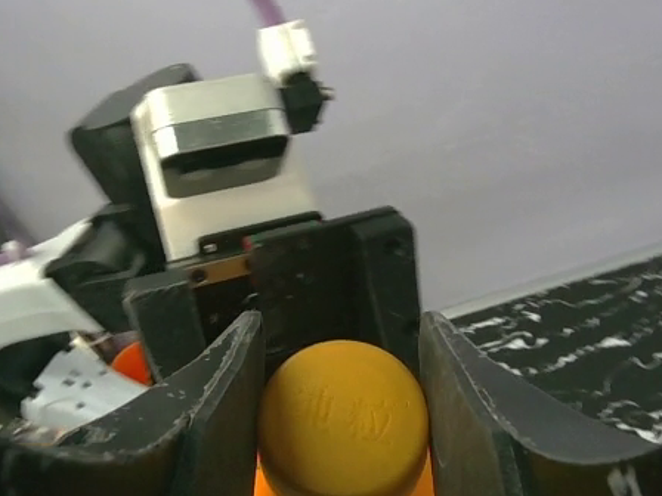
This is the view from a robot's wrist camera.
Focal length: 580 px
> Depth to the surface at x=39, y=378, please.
I'd estimate 0.486 meters.
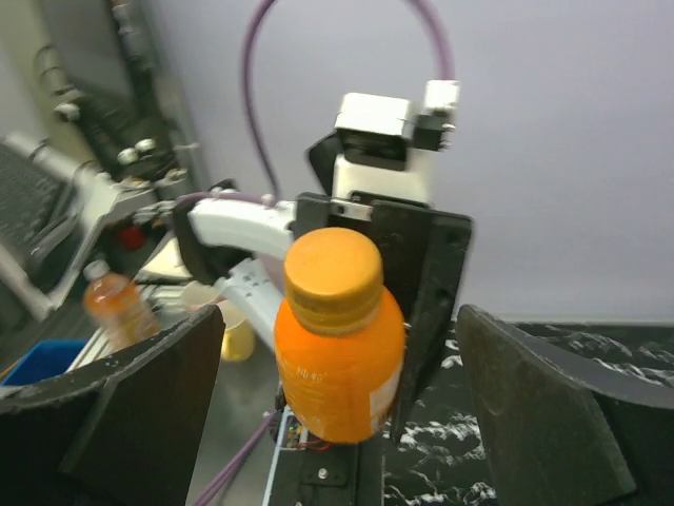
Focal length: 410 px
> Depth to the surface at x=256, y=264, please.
I'd estimate 0.574 meters.
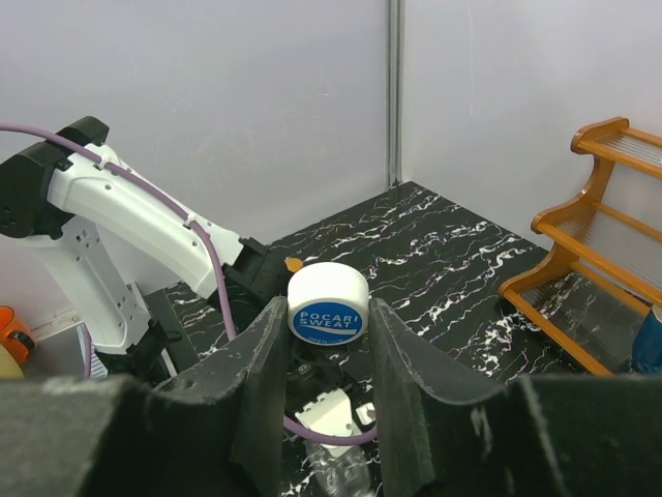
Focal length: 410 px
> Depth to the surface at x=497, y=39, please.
I'd estimate 0.750 meters.
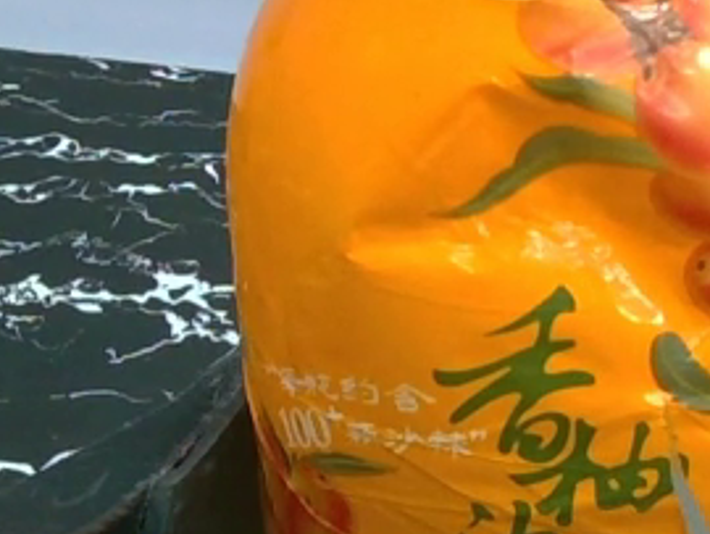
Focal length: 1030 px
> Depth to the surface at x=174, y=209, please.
I'd estimate 0.745 meters.
